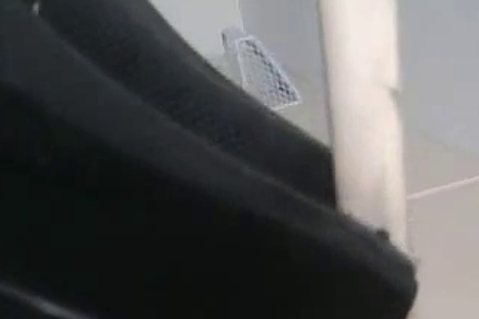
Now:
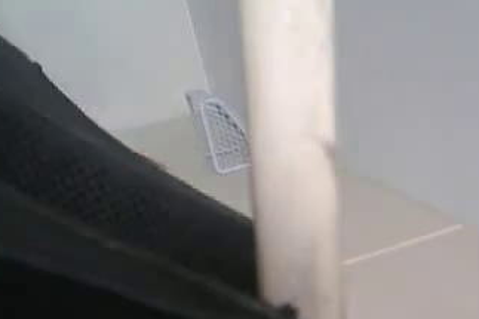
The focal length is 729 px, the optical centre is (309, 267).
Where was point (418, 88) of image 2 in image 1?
[471, 35]
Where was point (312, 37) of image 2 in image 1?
moved
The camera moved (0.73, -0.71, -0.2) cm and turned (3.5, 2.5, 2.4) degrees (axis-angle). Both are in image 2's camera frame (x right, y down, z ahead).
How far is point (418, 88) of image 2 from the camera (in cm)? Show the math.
Same point in image 1: (471, 35)
Lens distortion: small
Corrected for the turn = (471, 35) rotated by (-3.5, -2.5, -2.4) degrees = (427, 79)
Shift in x = 427 - 418 = 9 px, too small to triangulate
Depth by eye ≈ 73.8 cm
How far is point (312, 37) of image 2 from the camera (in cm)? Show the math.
Same point in image 1: it moved, so can't triangulate
Depth by eye ≈ 7.6 cm
